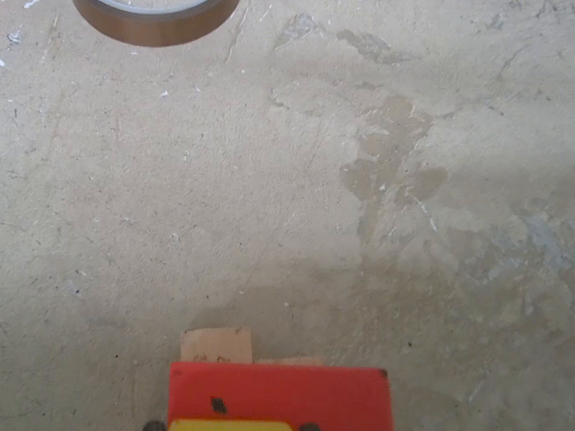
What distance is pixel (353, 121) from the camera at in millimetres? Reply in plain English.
Along the camera's viewing axis, pixel (353, 121) is 199 millimeters out.
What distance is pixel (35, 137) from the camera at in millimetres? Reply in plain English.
Along the camera's viewing axis, pixel (35, 137) is 165 millimeters out.
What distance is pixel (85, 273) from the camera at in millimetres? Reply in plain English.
Along the camera's viewing axis, pixel (85, 273) is 150 millimeters out.
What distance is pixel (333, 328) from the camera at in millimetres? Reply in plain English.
Along the camera's viewing axis, pixel (333, 328) is 163 millimeters out.
